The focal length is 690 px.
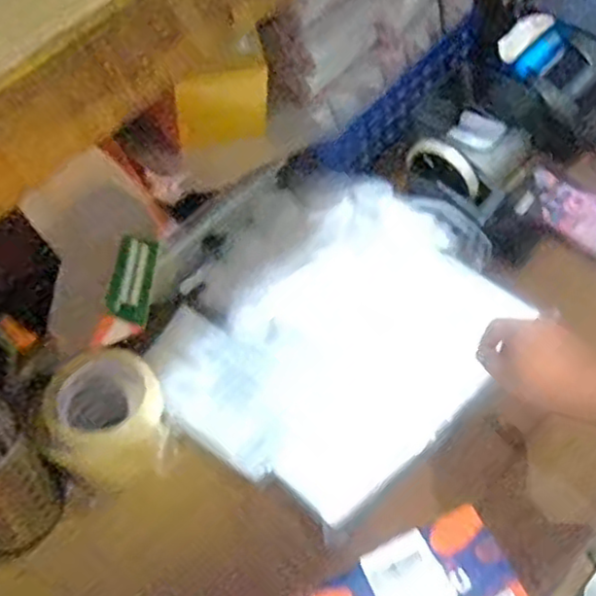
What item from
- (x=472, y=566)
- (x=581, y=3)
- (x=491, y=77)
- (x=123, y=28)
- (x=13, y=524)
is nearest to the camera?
(x=123, y=28)

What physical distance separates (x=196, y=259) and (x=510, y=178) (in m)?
0.365

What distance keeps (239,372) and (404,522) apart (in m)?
0.230

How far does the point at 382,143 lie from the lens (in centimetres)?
85.4

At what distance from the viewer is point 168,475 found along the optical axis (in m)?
0.697

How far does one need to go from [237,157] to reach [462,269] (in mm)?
259

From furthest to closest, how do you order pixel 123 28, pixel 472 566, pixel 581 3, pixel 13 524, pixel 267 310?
1. pixel 581 3
2. pixel 267 310
3. pixel 13 524
4. pixel 472 566
5. pixel 123 28

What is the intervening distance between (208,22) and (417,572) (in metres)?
0.421

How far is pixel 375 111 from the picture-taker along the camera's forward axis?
845 mm

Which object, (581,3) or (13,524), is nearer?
(13,524)

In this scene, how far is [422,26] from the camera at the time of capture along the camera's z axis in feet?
2.784

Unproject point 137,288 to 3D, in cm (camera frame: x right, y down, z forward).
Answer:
(-14.3, -0.4, 69.6)

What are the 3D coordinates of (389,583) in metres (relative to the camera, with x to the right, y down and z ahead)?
(0.073, 0.233, 0.530)

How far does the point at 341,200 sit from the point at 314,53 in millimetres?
146

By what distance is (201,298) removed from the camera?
2.589 feet

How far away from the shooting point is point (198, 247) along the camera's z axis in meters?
0.805

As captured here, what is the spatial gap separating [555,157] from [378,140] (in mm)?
214

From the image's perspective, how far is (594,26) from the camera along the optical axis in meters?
0.964

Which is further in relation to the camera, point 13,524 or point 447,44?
point 447,44

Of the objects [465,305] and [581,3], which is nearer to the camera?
[465,305]

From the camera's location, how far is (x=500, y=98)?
84.6 centimetres

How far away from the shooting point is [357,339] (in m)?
0.735

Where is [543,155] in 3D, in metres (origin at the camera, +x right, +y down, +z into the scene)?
(0.301, -0.173, 0.836)
